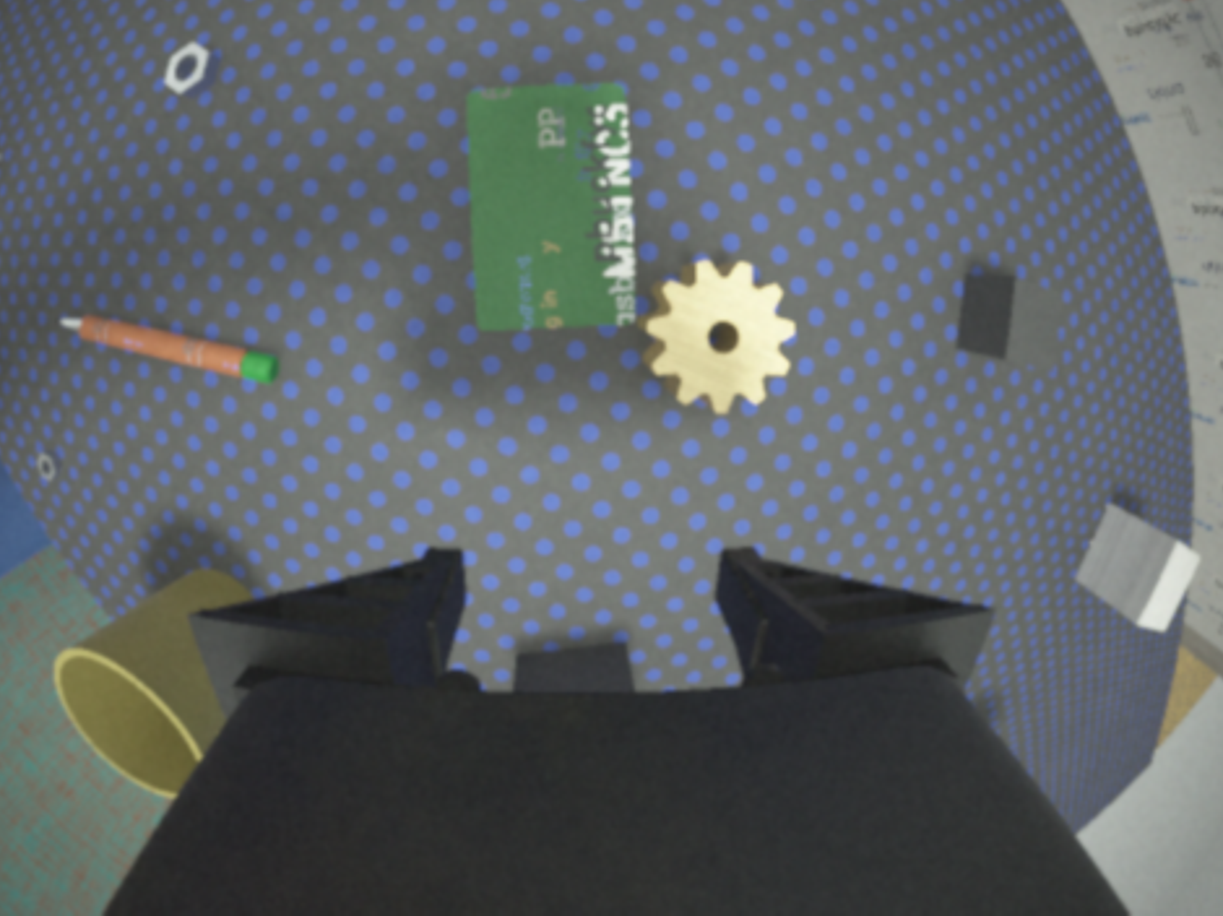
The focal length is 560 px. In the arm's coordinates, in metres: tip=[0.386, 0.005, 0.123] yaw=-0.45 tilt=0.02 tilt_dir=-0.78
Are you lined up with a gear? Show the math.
Gear: pixel (737, 339)
Where the gripper would land: (576, 445)
Offset right in the picture ≈ 0.051 m
Offset up in the picture ≈ 0.040 m
Picture right, in the arm's axes = (cos(yaw), sin(yaw)) = (cos(-0.45), sin(-0.45)) = (0.900, -0.435)
Picture up, in the arm's axes = (-sin(yaw), cos(yaw)) = (0.435, 0.900)
Move = offset right · picture right + offset up · picture up = 0.051 · (0.900, -0.435) + 0.040 · (0.435, 0.900) = (0.063, 0.014) m
New position = tip + move = (0.386, 0.005) + (0.063, 0.014) = (0.449, 0.019) m
Distance to move = √(0.063² + 0.014²) = 0.065 m
Lined up (within 0.02 m)? 0.065 ≥ 0.02, so no
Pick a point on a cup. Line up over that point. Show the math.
Cup: pixel (162, 672)
Where the gripper would land: (576, 445)
Offset right in the picture ≈ -0.140 m
Offset up in the picture ≈ -0.059 m
Picture right, in the arm's axes = (cos(yaw), sin(yaw)) = (cos(-0.45), sin(-0.45)) = (0.900, -0.435)
Picture up, in the arm's axes = (-sin(yaw), cos(yaw)) = (0.435, 0.900)
Move = offset right · picture right + offset up · picture up = -0.140 · (0.900, -0.435) + (-0.059) · (0.435, 0.900) = (-0.152, 0.008) m
New position = tip + move = (0.386, 0.005) + (-0.152, 0.008) = (0.234, 0.013) m
Distance to move = √((-0.152)² + 0.008²) = 0.152 m
Lined up before moving (within 0.02 m)? 0.152 ≥ 0.02, so no
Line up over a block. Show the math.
Block: pixel (1010, 318)
Where the gripper would land: (576, 445)
Offset right in the picture ≈ 0.160 m
Offset up in the picture ≈ 0.057 m
Picture right, in the arm's axes = (cos(yaw), sin(yaw)) = (cos(-0.45), sin(-0.45)) = (0.900, -0.435)
Picture up, in the arm's axes = (-sin(yaw), cos(yaw)) = (0.435, 0.900)
Move = offset right · picture right + offset up · picture up = 0.160 · (0.900, -0.435) + 0.057 · (0.435, 0.900) = (0.169, -0.018) m
New position = tip + move = (0.386, 0.005) + (0.169, -0.018) = (0.555, -0.013) m
Distance to move = √(0.169² + (-0.018)²) = 0.170 m
Lined up before moving (within 0.02 m)? 0.170 ≥ 0.02, so no
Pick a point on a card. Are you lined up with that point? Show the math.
Card: pixel (550, 206)
Where the gripper would land: (576, 445)
Offset right in the picture ≈ -0.009 m
Offset up in the picture ≈ 0.083 m
Picture right, in the arm's axes = (cos(yaw), sin(yaw)) = (cos(-0.45), sin(-0.45)) = (0.900, -0.435)
Picture up, in the arm's axes = (-sin(yaw), cos(yaw)) = (0.435, 0.900)
Move = offset right · picture right + offset up · picture up = -0.009 · (0.900, -0.435) + 0.083 · (0.435, 0.900) = (0.028, 0.079) m
New position = tip + move = (0.386, 0.005) + (0.028, 0.079) = (0.414, 0.084) m
Distance to move = √(0.028² + 0.079²) = 0.084 m
Lined up (within 0.02 m)? 0.084 ≥ 0.02, so no
